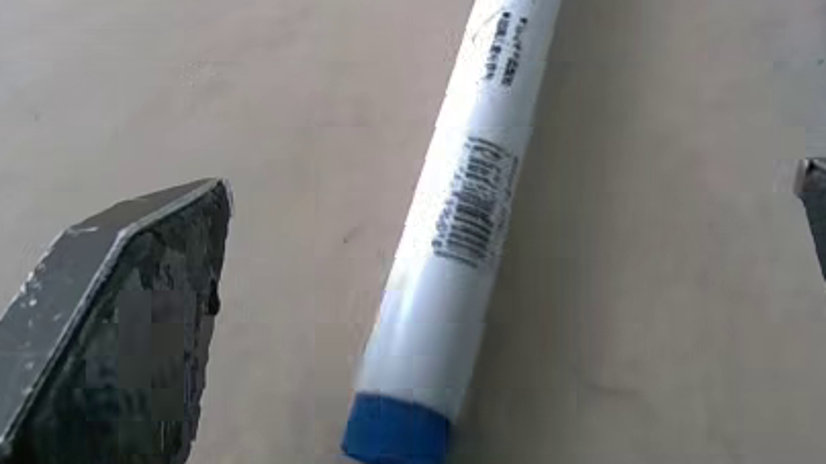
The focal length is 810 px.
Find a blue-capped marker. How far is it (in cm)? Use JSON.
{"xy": [420, 352], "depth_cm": 9.9}
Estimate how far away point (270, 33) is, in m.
0.141
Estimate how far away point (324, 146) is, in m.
0.129
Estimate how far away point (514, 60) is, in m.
0.122
